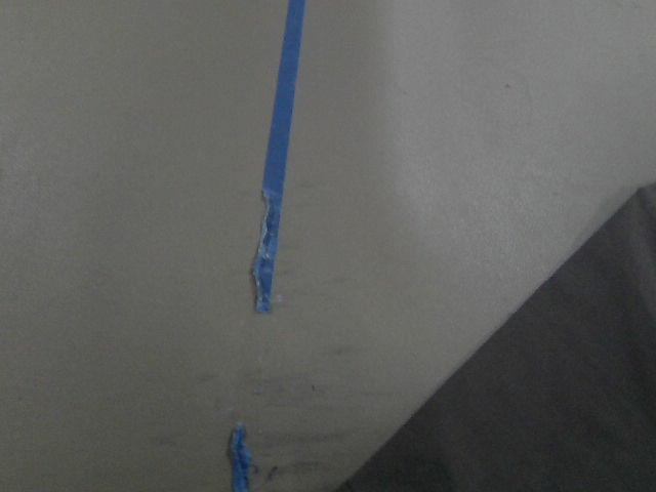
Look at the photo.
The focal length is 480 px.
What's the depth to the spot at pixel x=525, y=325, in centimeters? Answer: 20.1 centimeters.
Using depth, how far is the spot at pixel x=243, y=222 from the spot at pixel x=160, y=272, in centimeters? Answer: 4.1 centimeters.
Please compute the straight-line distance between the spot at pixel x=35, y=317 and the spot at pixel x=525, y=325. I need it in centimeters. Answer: 19.9 centimeters.
